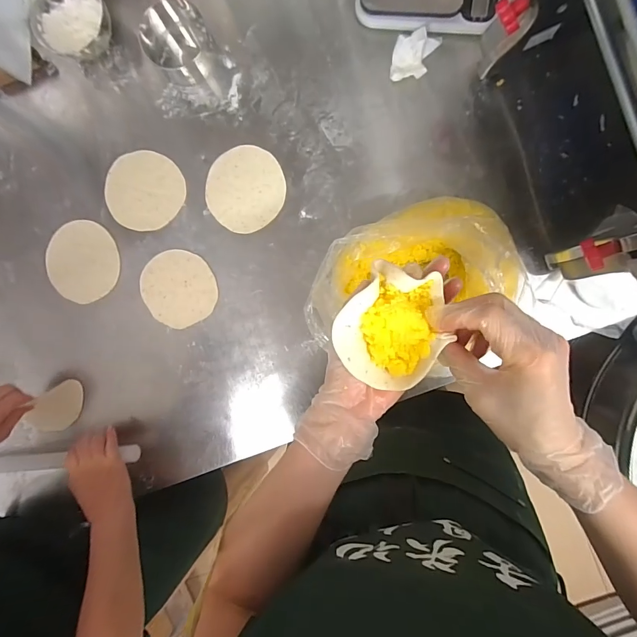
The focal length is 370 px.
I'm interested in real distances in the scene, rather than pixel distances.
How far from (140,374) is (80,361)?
0.395 feet

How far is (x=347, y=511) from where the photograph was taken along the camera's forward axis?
0.40m

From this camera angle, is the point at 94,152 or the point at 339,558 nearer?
the point at 339,558

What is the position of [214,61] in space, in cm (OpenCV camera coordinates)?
(-15.7, -38.7, 55.5)

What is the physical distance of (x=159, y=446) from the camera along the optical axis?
24.87 inches

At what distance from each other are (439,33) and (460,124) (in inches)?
4.80

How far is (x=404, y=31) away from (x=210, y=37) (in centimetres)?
27.9

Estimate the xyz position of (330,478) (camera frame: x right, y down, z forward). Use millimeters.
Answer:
(11, 149, 342)

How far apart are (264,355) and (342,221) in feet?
0.79

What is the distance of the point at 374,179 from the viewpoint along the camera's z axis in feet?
1.79

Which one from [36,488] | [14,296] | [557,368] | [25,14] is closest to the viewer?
[557,368]

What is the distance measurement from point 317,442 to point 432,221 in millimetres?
304

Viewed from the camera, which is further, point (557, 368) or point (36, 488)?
point (36, 488)

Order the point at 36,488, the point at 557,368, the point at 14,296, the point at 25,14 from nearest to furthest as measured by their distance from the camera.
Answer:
the point at 557,368, the point at 25,14, the point at 14,296, the point at 36,488

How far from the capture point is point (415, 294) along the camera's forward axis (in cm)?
30.5

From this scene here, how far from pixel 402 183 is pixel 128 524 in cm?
63.8

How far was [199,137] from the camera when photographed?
568 mm

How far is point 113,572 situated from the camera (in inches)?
18.90

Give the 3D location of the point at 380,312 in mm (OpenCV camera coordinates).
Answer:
(51, -5, 301)

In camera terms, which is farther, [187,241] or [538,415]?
[187,241]

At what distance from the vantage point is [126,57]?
23.10 inches

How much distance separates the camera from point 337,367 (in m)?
0.32

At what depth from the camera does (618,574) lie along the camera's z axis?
29.2cm
